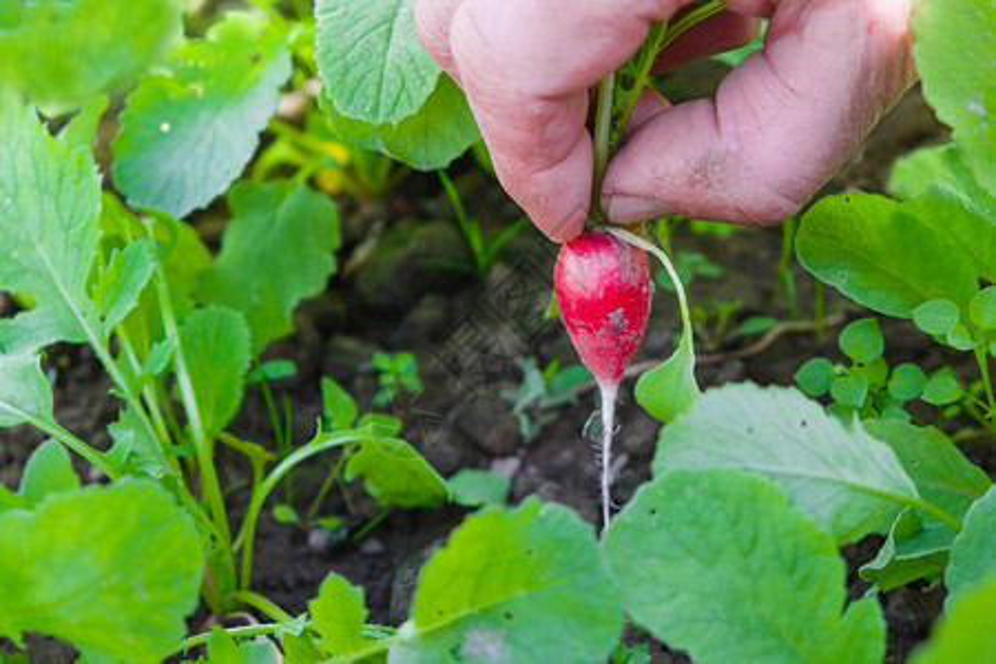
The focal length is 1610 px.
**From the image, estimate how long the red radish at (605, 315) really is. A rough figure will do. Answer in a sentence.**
The estimate for the length of the red radish at (605, 315) is 6 cm.

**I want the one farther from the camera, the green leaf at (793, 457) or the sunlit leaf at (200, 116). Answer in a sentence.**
Between the green leaf at (793, 457) and the sunlit leaf at (200, 116), the more distant from the lens is the sunlit leaf.

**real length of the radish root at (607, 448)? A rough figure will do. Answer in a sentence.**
The longest side of the radish root at (607, 448) is approximately 3 cm.

